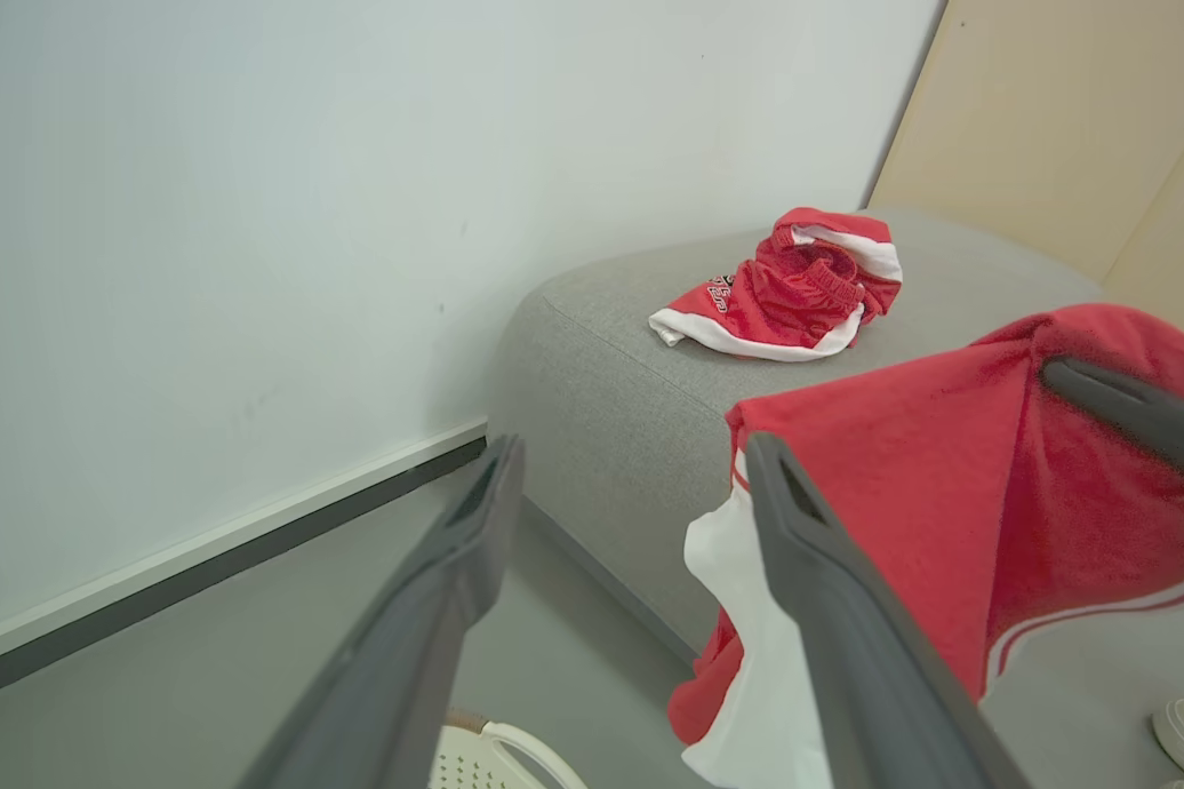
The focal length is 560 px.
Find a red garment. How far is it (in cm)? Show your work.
Location: (1026, 527)
Edge pixels: (959, 350), (1041, 626)
Size in the image = sqrt((1041 - 959)**2 + (626 - 350)**2) = 288 px
True size ~ 9.7 cm
Depth = focal length * true size / size in the image = 560 * 9.7 / 288 = 18.9 cm
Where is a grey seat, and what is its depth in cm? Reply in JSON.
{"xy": [615, 401], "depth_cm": 52.5}
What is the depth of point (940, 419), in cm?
18.0
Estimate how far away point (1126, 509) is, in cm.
16.8
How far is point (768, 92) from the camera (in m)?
0.920
